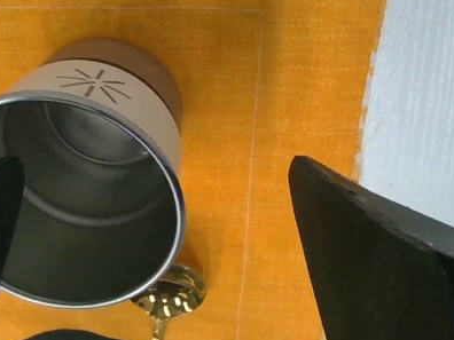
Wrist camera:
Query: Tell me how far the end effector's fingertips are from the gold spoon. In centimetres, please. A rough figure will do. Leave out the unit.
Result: 11
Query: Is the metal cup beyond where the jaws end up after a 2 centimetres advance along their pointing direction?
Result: yes
